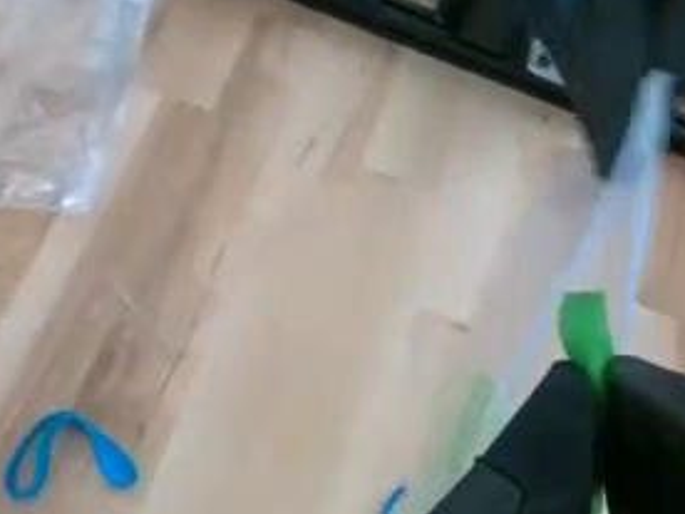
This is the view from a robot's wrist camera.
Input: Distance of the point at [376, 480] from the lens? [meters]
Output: Approximately 0.399 meters
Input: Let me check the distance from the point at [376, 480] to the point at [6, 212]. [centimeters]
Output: Approximately 21.9 centimeters
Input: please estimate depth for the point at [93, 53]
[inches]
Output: Approximately 18.5 inches
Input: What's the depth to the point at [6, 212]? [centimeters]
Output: Approximately 42.6 centimeters
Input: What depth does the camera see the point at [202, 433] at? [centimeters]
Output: Approximately 39.7 centimeters
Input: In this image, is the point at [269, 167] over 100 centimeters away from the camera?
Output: No
